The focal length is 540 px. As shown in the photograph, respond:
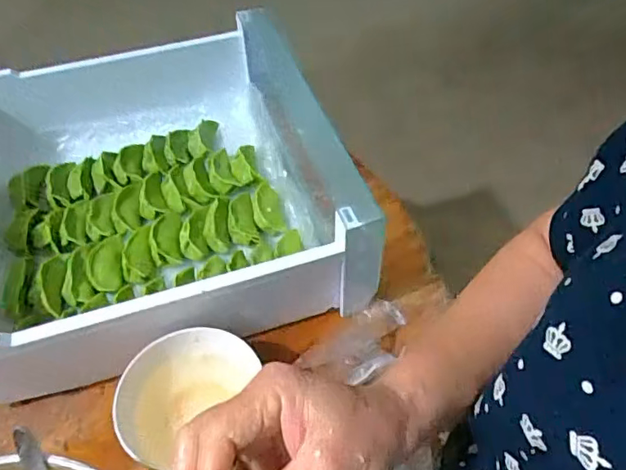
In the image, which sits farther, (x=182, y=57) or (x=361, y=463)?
(x=182, y=57)

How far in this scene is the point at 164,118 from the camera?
69.3 cm

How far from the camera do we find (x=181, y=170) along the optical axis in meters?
0.624

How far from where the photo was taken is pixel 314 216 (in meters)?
0.554

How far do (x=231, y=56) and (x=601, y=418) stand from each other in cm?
58.6

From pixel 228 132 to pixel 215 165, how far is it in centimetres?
9.5

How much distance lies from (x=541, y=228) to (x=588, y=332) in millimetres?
190

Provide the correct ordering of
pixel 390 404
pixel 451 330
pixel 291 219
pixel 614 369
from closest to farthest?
pixel 614 369 < pixel 390 404 < pixel 451 330 < pixel 291 219

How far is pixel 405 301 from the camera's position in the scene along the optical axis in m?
0.527

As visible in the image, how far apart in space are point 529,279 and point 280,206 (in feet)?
0.948

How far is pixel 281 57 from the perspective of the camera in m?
0.630

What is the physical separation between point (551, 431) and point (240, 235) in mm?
390

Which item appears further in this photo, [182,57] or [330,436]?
[182,57]

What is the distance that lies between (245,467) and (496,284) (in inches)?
7.94

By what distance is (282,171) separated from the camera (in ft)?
2.020

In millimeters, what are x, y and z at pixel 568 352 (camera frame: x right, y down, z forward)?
(105, 48, 221)

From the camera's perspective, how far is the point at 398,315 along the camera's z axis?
0.517 meters

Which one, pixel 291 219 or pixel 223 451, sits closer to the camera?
pixel 223 451

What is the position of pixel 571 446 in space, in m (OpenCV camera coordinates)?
(0.103, 0.085, 0.215)

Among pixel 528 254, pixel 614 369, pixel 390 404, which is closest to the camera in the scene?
pixel 614 369

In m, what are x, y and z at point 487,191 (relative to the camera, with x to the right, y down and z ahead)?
(0.474, -0.119, 1.460)

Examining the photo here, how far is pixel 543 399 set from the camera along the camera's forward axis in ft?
0.758

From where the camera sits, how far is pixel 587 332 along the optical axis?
0.217m
